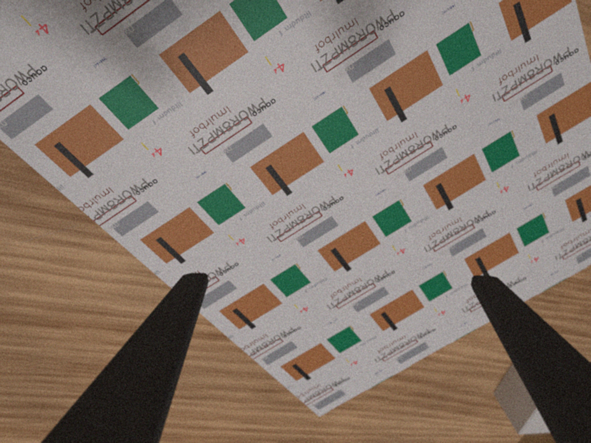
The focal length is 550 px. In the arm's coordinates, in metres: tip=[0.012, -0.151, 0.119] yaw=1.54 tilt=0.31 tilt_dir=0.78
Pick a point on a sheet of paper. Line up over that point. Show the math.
Sheet of paper: at (316, 161)
Where the gripper would land: (272, 120)
Offset right in the picture ≈ 0.018 m
Offset up in the picture ≈ -0.020 m
Picture right, in the arm's axes = (cos(yaw), sin(yaw)) = (cos(1.54), sin(1.54)) = (0.031, 1.000)
Picture up, in the arm's axes = (-sin(yaw), cos(yaw)) = (-1.000, 0.031)
Move = offset right · picture right + offset up · picture up = 0.018 · (0.031, 1.000) + (-0.020) · (-1.000, 0.031) = (0.021, 0.017) m
New position = tip + move = (0.012, -0.151) + (0.021, 0.017) = (0.033, -0.134) m
Distance to move = √(0.021² + 0.017²) = 0.027 m
Lined up to begin with (within 0.02 m)? 0.027 ≥ 0.02, so no
